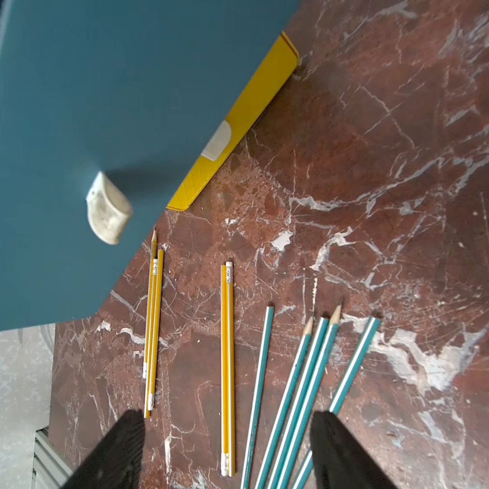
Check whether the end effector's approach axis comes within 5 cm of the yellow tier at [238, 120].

no

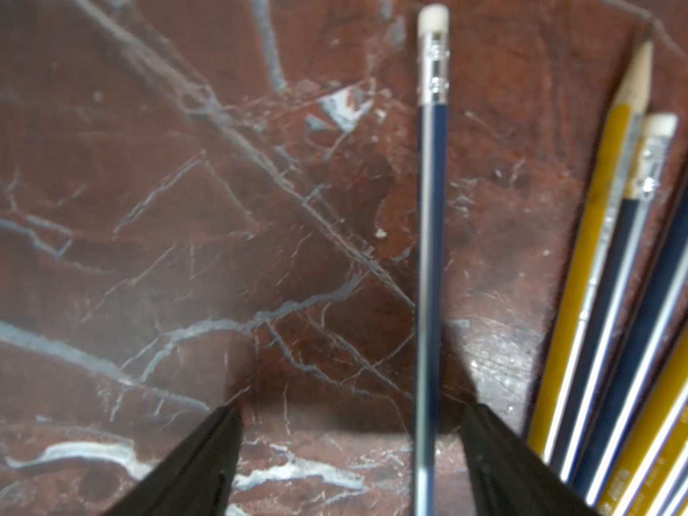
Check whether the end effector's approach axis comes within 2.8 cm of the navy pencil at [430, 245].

no

